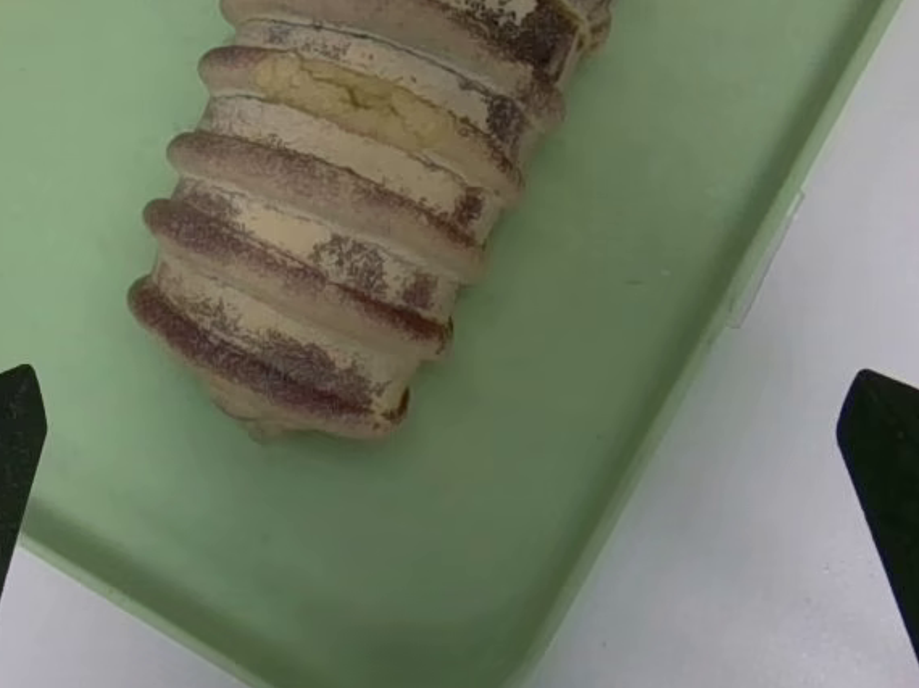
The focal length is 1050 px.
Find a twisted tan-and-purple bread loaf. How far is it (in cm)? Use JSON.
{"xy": [421, 12], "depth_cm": 17.8}
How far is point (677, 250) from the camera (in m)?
0.211
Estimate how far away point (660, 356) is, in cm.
21.1
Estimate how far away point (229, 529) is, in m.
0.226
